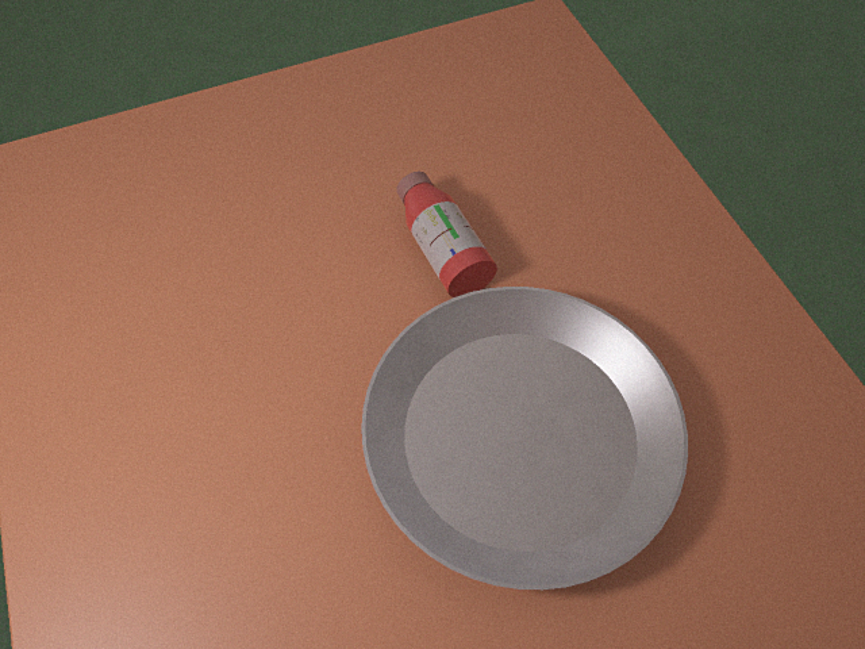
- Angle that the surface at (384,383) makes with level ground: 44 deg
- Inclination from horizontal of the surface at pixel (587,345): 40 deg
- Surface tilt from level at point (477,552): 40 deg
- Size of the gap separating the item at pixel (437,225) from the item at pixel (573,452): 0.013 m
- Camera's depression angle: 59 deg
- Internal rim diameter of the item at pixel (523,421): 0.218 m
